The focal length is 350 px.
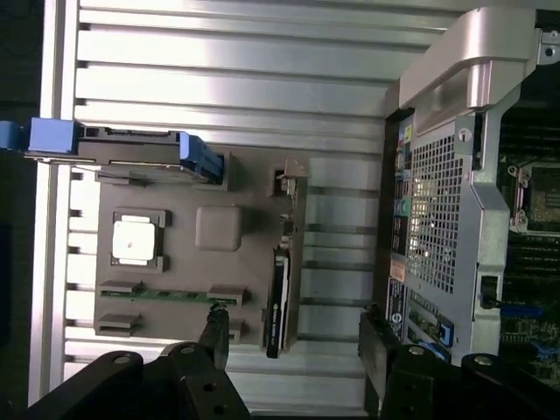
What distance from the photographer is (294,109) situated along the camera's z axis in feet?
1.207

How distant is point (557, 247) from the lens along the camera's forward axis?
35.2 cm

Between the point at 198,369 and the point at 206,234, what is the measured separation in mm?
140

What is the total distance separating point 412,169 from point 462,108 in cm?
9.3

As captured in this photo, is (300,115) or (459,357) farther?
(300,115)

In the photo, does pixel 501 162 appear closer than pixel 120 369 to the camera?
No

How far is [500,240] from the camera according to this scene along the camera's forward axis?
0.202 m

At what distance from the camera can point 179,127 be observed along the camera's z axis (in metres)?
0.369

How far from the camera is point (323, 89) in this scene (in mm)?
367

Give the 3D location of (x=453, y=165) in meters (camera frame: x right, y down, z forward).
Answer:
(0.121, -0.034, 0.238)

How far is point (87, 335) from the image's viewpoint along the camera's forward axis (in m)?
0.374

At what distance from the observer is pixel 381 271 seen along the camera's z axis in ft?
1.169

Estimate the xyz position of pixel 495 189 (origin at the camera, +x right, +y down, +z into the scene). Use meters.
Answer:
(0.135, -0.015, 0.213)

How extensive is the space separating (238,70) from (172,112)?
83 mm

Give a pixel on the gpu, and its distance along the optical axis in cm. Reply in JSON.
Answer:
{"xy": [279, 302], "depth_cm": 29.1}

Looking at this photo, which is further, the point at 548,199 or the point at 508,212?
the point at 548,199

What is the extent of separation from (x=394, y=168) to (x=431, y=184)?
8.3cm

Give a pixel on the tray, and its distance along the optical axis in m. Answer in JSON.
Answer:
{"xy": [184, 262], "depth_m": 0.365}

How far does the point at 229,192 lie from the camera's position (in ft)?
1.193
